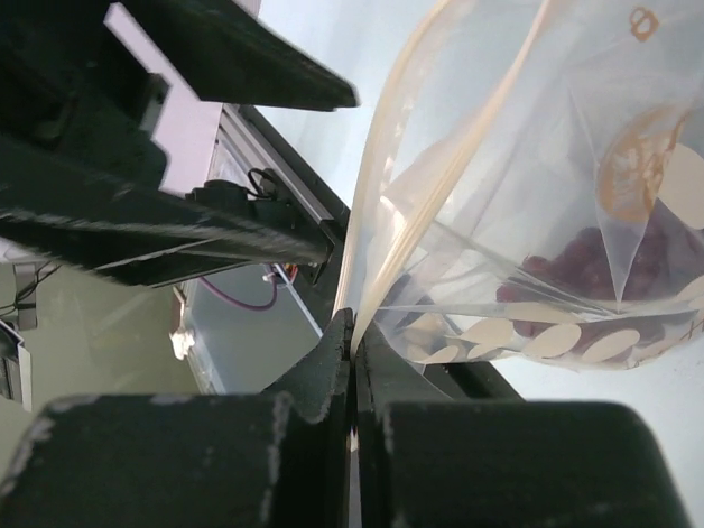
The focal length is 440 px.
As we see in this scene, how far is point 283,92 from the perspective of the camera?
178mm

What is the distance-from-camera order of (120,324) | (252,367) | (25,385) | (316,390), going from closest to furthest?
(316,390), (252,367), (25,385), (120,324)

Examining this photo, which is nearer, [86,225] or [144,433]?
[144,433]

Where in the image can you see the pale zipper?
(452, 167)

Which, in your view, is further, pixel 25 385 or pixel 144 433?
pixel 25 385

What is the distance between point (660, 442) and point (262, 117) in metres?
0.64

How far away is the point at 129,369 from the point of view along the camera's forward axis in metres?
2.74

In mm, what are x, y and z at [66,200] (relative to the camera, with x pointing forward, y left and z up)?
(115, 76, 17)

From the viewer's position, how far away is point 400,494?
0.03 meters

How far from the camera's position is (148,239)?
0.15 metres

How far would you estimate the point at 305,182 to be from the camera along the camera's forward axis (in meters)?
0.60

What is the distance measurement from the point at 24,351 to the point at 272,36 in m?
0.77

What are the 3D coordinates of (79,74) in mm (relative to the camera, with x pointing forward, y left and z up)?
(145, 91, 63)

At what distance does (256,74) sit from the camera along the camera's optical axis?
171mm

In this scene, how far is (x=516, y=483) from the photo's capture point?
0.097 ft

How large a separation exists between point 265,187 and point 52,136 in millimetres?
528

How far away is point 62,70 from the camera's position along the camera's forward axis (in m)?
0.14

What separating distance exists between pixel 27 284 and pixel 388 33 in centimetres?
78.3
